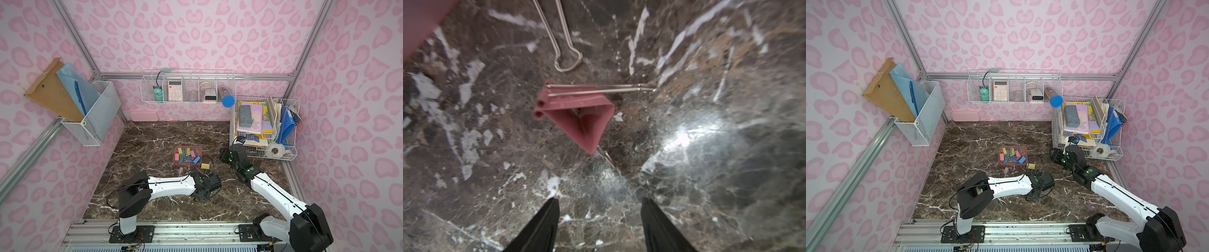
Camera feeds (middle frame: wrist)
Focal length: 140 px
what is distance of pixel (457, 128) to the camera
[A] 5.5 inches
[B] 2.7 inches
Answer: [A] 5.5 inches
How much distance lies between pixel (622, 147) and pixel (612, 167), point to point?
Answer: 0.7 inches
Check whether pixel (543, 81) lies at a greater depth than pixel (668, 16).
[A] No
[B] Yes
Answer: [B] Yes
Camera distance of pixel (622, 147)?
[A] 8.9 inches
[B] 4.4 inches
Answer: [B] 4.4 inches
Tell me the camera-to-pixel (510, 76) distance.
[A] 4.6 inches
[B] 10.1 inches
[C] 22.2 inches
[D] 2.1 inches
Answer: [A] 4.6 inches
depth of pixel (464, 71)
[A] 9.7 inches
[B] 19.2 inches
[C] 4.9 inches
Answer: [C] 4.9 inches
